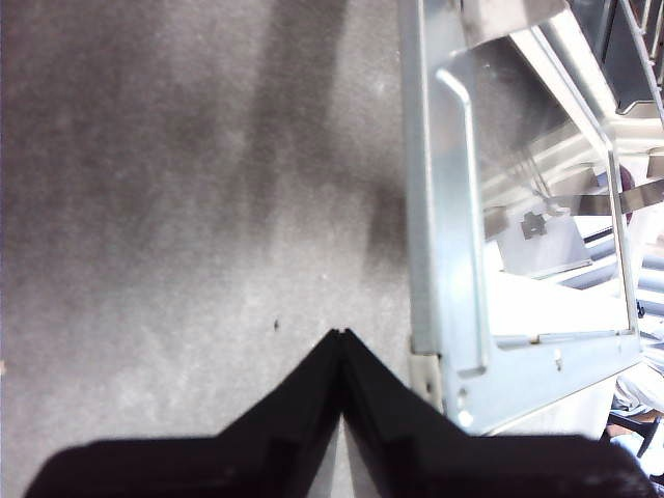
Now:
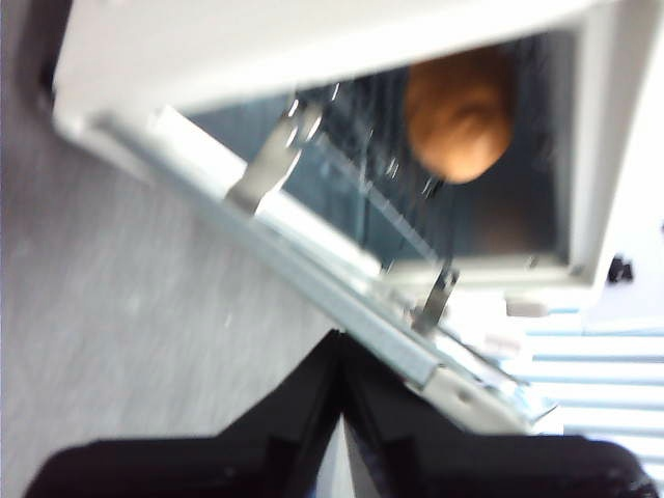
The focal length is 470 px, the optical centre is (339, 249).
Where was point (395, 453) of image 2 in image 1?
on the gripper
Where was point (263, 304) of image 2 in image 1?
[481, 123]
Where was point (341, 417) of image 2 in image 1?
on the gripper
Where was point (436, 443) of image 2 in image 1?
on the gripper
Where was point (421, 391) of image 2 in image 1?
moved
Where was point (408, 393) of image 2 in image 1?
on the gripper
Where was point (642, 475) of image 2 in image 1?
on the gripper
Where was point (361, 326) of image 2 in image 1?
moved
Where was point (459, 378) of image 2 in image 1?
moved
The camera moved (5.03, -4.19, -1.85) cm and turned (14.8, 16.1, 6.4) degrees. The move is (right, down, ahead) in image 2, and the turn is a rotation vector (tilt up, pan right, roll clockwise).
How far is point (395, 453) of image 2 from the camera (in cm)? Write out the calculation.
In image 1: it moves with the camera, so can't triangulate
Depth ≈ 6.4 cm
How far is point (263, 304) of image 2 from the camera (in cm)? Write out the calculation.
In image 1: (481, 123)
Lens distortion: small
With the camera's turn undone = (481, 123) rotated by (-14.8, -16.1, -6.4) degrees = (335, 244)
Disparity in x = 335 - 263 = 72 px
Pixels from centre = 335 - 339 = -4 px
Depth = (focal length · move right - pixels from centre · move ahead) / disparity = (470 · 5.03 - (-4) · (-1.85)) / 72 = (2364.1 - 7.4) / 72 = 2356.7 / 72 = 32.7 cm
